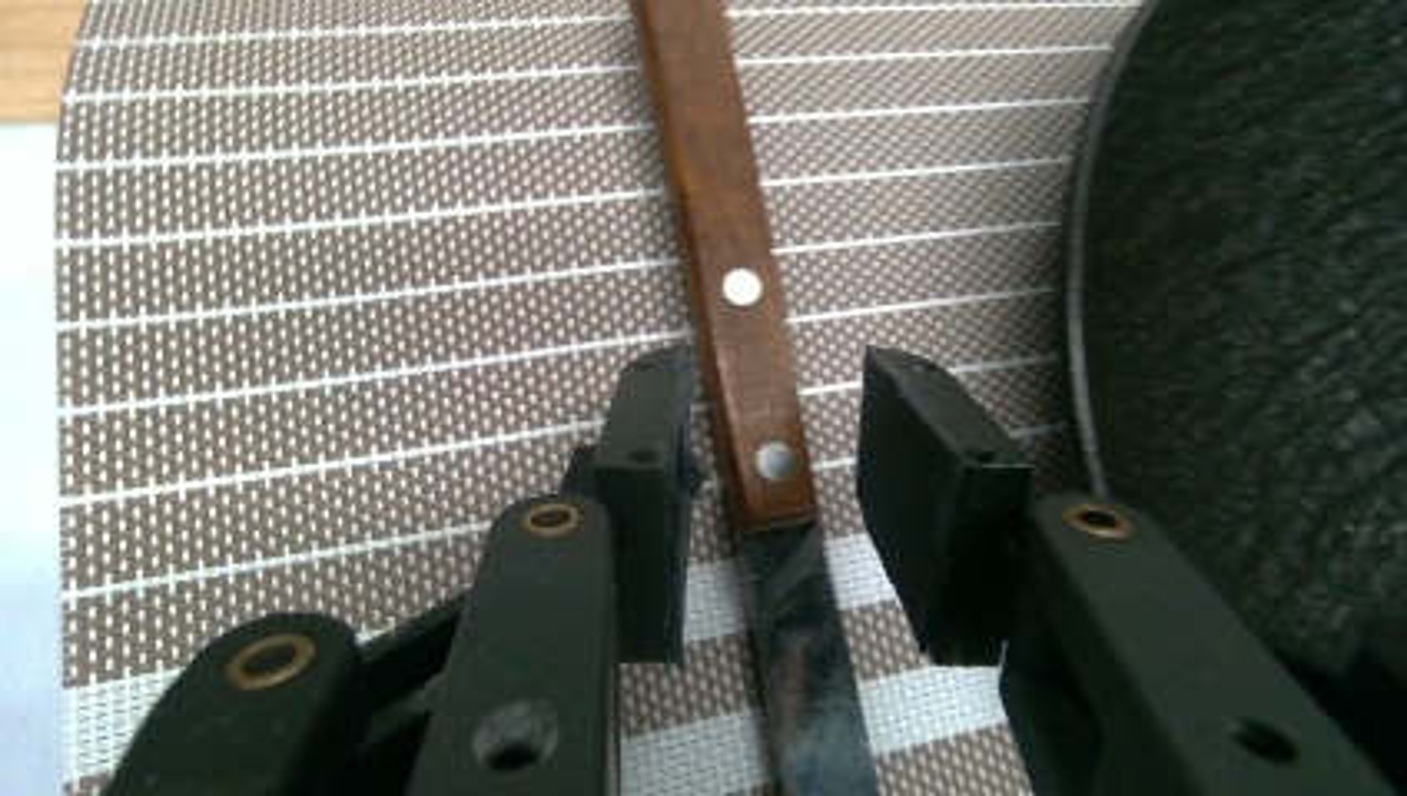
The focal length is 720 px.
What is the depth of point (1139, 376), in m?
0.114
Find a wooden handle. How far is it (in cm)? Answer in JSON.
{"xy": [701, 117], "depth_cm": 11.4}
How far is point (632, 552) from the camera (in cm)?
7.3
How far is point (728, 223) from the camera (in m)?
0.107
